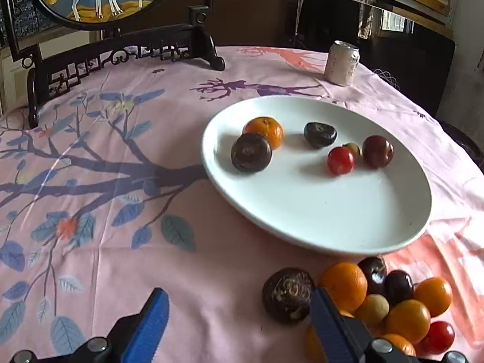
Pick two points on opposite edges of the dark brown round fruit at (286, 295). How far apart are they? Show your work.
Physical size ~ 4.0 cm
Edges: (281, 322), (292, 267)
Apparent size = sqrt((292 - 281)**2 + (322 - 267)**2) = 56 px
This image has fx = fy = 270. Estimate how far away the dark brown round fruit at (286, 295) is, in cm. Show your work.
Distance = focal length * physical size / apparent size = 270 * 4.0 / 56 = 19.3 cm
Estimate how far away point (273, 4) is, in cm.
89.7
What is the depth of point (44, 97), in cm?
37.6
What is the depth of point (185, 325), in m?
0.178
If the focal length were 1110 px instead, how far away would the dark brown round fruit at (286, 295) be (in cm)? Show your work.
Distance = focal length * physical size / apparent size = 1110 * 4.0 / 56 = 79.3 cm
